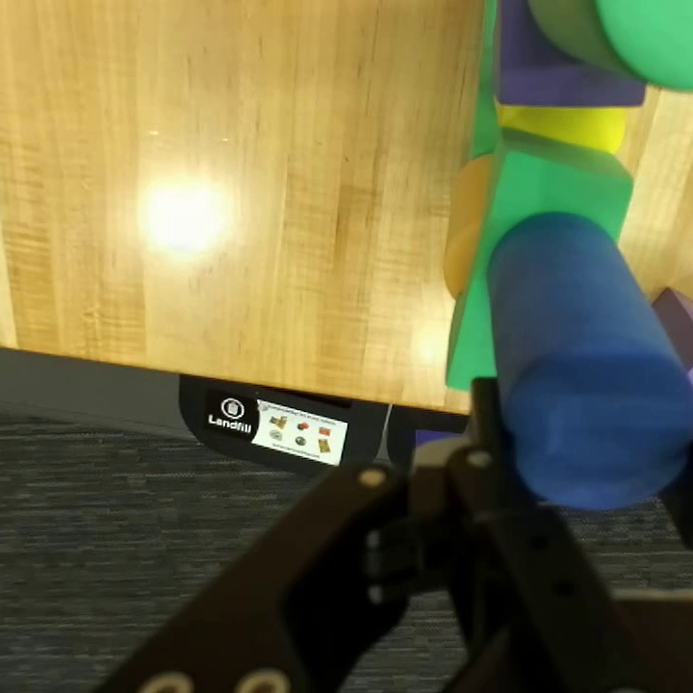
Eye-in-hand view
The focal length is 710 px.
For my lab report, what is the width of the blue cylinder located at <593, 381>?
3.5 centimeters
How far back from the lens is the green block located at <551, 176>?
19.0 centimeters
